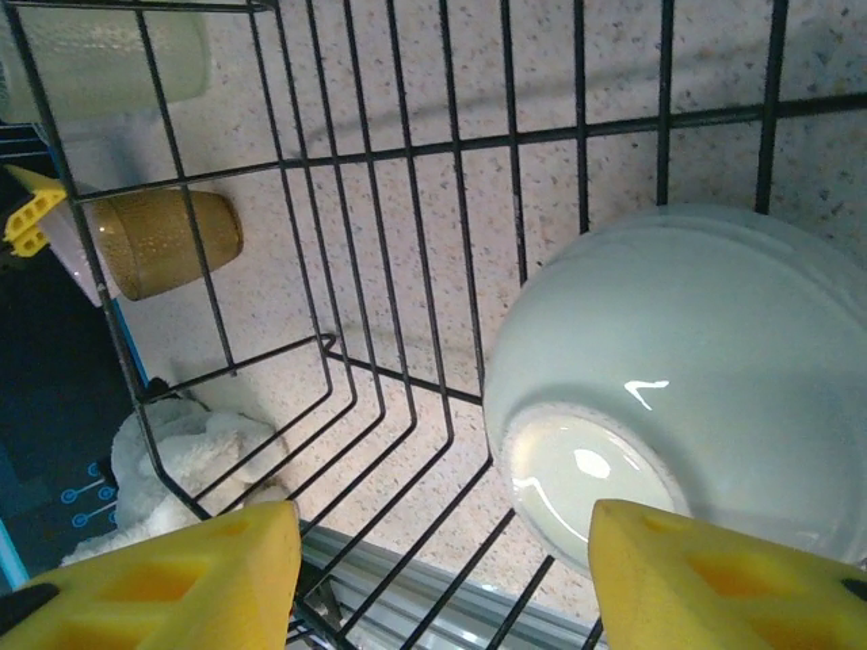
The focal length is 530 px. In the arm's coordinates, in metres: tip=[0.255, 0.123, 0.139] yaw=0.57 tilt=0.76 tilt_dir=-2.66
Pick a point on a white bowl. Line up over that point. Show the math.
White bowl: at (679, 364)
Going straight down, the gripper lands at: (569, 427)
Error right in the picture ≈ 0.018 m
Error up in the picture ≈ 0.019 m
Picture right, in the arm's axes = (cos(yaw), sin(yaw)) = (cos(0.57), sin(0.57)) = (0.842, 0.540)
Picture up, in the arm's axes = (-sin(yaw), cos(yaw)) = (-0.540, 0.842)
Move = error right × picture right + error up × picture up = 0.018 × (0.842, 0.540) + 0.019 × (-0.540, 0.842) = (0.005, 0.026) m
New position = tip + move = (0.255, 0.123) + (0.005, 0.026) = (0.260, 0.149) m
Length of the move = √(0.005² + 0.026²) = 0.026 m
Lined up to begin with (within 0.02 m)? 0.026 ≥ 0.02, so no
